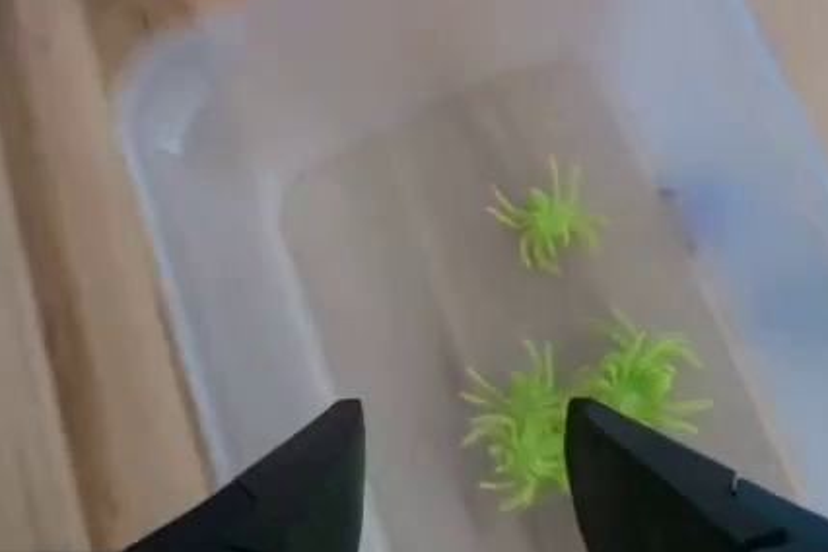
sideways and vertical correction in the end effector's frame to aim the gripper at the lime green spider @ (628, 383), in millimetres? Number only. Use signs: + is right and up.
+48, -21

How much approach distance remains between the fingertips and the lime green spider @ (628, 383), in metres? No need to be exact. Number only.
0.06

